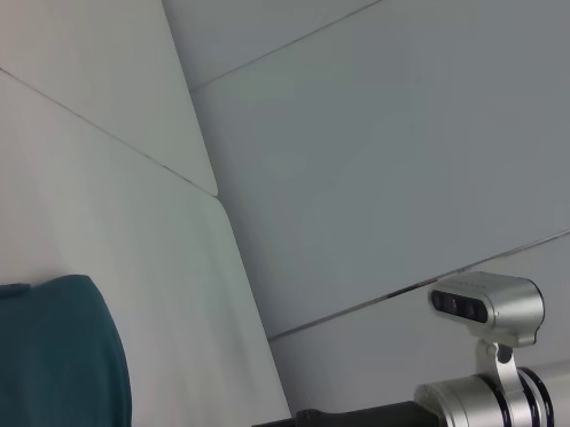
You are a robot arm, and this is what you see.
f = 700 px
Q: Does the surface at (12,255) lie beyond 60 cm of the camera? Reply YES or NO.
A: NO.
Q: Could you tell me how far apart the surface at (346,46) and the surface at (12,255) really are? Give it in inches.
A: 24.1 in.
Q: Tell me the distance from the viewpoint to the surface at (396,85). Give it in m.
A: 0.905 m.
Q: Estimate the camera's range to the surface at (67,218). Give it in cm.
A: 52.1 cm.
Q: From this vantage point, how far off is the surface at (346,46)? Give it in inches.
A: 36.8 in.
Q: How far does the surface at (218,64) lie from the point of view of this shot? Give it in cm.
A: 99.0 cm.
